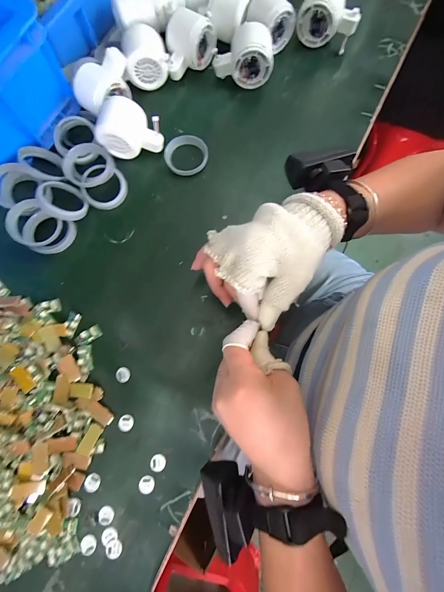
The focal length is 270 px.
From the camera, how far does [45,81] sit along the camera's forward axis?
14.02 inches

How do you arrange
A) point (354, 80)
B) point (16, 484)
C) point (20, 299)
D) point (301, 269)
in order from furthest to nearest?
point (354, 80), point (20, 299), point (16, 484), point (301, 269)

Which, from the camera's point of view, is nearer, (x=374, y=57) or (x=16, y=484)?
(x=16, y=484)

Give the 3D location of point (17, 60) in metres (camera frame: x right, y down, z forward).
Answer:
(-0.232, -0.268, 0.308)

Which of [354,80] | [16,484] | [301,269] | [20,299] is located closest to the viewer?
[301,269]

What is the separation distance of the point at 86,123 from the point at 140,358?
32.7 cm

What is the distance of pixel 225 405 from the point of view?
8.55 inches

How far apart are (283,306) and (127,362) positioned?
0.20m

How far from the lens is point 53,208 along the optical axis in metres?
0.34

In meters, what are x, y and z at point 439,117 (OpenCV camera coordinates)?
(0.572, -0.467, 0.713)

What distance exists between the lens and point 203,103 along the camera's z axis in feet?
1.42

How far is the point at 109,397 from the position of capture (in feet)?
1.06

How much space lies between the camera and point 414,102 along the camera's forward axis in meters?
0.69

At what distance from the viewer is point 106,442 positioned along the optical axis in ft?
1.03

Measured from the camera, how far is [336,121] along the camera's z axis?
42.7cm

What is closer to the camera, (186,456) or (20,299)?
(186,456)

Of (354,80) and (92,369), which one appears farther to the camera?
(354,80)

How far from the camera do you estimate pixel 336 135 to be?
0.43m

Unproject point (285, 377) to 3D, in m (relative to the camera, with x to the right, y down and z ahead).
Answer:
(0.055, 0.071, 0.237)

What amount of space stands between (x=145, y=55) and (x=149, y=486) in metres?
0.55

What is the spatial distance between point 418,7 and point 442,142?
47.0 cm

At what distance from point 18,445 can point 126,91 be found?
0.47 m

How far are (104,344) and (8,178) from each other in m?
0.25
